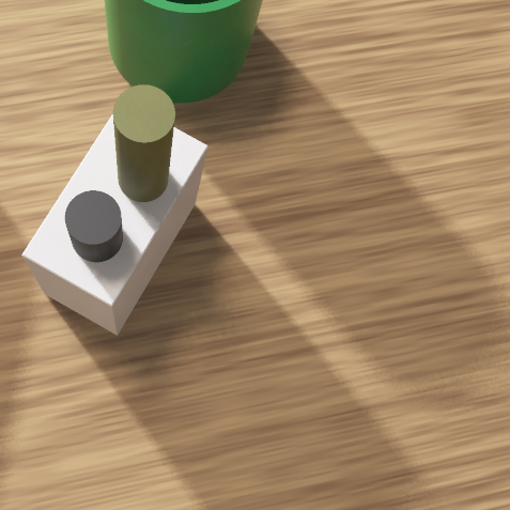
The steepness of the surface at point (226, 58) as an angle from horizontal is 89 degrees.
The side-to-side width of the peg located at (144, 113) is 1.9 centimeters.
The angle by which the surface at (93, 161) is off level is 0 degrees.
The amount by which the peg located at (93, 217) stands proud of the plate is 2.5 centimeters.
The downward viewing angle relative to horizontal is 74 degrees.
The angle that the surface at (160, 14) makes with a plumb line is 0 degrees.
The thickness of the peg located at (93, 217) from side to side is 1.9 centimeters.
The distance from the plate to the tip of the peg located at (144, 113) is 5.8 centimeters.
